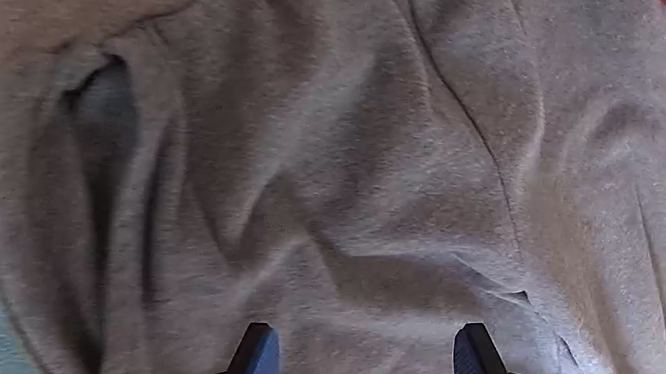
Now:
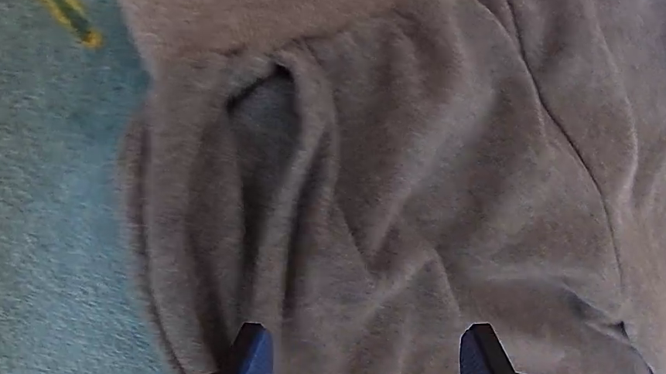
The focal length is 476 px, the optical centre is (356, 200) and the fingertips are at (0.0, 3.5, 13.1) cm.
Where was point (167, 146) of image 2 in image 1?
out of view
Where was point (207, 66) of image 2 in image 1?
[32, 70]
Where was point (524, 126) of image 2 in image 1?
[404, 96]
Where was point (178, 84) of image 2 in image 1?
[5, 94]
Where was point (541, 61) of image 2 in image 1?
[433, 20]
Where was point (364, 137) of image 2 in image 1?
[217, 121]
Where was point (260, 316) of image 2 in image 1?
[121, 312]
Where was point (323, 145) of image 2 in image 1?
[170, 134]
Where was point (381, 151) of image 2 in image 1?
[236, 136]
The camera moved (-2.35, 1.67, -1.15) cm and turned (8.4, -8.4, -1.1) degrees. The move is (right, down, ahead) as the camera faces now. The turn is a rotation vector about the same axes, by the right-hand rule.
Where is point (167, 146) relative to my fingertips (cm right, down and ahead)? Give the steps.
Same point in image 1: out of view, so can't triangulate
Estimated depth ≈ 13.6 cm
Right of the camera ≈ -5.7 cm
Down from the camera ≈ -1.6 cm
Offset = (right, down, depth) − fingertips = (-5.7, -1.6, 13.6) − (0.0, 3.5, 13.1) = (-5.7, -5.1, 0.5) cm
Between the fingers? no
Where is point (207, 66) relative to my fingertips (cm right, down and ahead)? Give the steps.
Same point in image 1: (32, 70)
Lens distortion: too large to triangulate
Estimated depth ≈ 14.2 cm
Right of the camera ≈ -4.7 cm
Down from the camera ≈ -4.3 cm
Offset = (right, down, depth) − fingertips = (-4.7, -4.3, 14.2) − (0.0, 3.5, 13.1) = (-4.7, -7.8, 1.1) cm
Between the fingers? no
